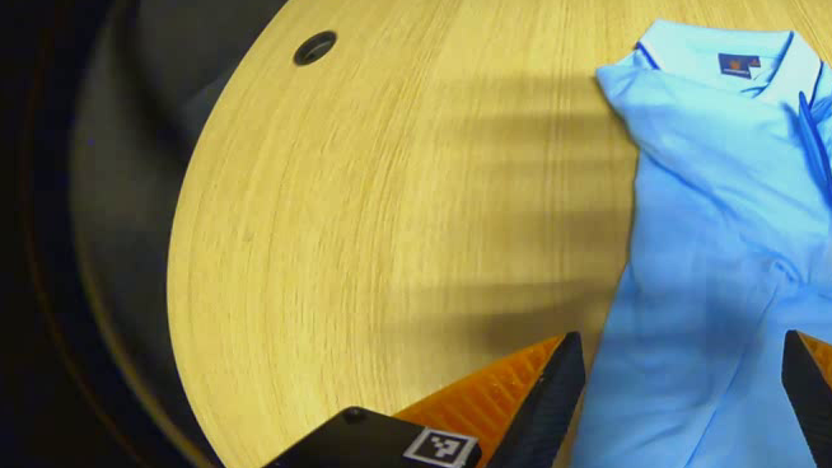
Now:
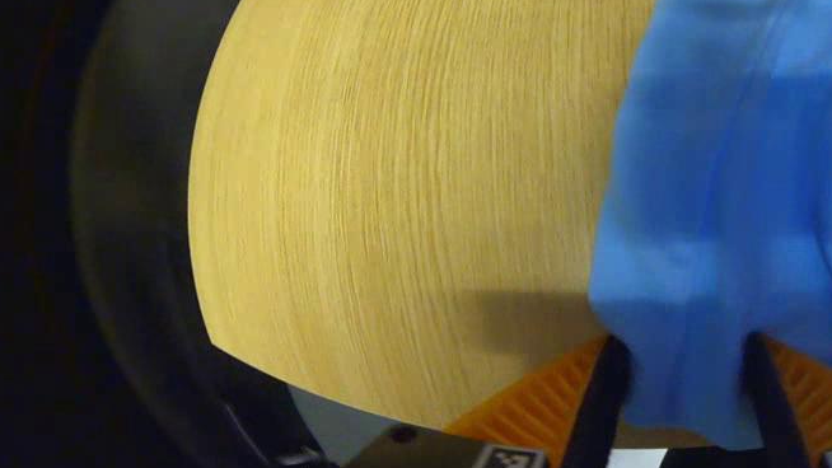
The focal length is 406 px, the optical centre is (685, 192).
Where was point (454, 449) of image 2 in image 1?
on the gripper
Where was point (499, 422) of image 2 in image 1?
on the gripper
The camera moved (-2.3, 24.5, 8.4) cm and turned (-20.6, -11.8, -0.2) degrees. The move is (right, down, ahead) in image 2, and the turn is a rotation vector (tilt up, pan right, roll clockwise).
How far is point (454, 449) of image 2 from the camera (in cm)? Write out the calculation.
Match in image 1: it moves with the camera, so can't triangulate
Depth: about 6.7 cm
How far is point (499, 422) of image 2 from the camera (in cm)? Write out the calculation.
Match in image 1: it moves with the camera, so can't triangulate
Depth: about 8.8 cm
